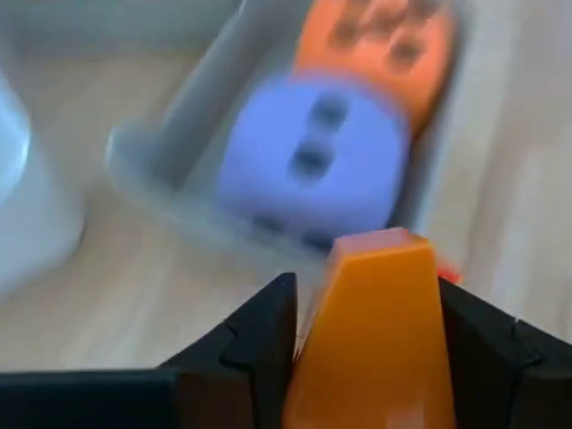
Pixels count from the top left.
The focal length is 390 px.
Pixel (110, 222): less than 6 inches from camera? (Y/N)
N

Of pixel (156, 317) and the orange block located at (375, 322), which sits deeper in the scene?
Pixel (156, 317)

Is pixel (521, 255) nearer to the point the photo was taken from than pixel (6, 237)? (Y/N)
N

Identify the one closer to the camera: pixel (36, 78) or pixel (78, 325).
Pixel (78, 325)

